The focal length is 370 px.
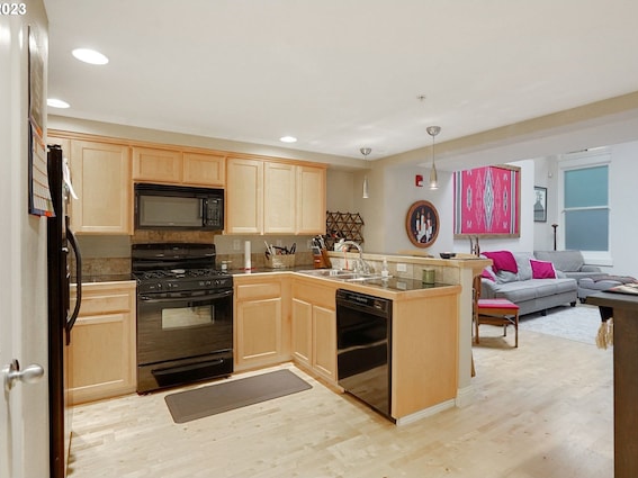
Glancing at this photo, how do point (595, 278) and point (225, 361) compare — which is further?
point (595, 278)

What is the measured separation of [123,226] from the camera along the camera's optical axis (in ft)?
11.4

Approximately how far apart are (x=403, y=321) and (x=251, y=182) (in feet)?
7.66

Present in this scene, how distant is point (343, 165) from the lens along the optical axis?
15.8 ft

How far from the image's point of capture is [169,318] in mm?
3292

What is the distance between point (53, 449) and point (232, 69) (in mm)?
2262

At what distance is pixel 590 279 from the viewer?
667 cm

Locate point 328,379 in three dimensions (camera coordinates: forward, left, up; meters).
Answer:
(3.28, -0.08, -1.24)

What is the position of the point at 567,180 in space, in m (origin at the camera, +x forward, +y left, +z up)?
(8.27, -5.71, 1.34)

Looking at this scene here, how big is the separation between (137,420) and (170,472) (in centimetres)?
79

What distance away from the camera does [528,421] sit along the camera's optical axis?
258 centimetres

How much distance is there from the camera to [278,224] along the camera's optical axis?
13.9ft

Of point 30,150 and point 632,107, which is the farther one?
point 632,107

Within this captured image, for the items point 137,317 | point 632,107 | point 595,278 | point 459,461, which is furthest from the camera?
point 595,278

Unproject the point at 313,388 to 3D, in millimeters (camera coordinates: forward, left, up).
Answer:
(3230, 45, -1298)

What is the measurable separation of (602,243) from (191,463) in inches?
346

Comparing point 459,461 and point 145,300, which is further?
point 145,300

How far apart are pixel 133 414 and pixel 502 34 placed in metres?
3.47

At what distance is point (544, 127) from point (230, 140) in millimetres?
2998

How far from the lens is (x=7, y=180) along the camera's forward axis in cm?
102

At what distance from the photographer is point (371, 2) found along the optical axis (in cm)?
168

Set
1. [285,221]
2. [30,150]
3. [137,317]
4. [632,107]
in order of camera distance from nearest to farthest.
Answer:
[30,150], [632,107], [137,317], [285,221]

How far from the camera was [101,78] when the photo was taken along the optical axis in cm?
254
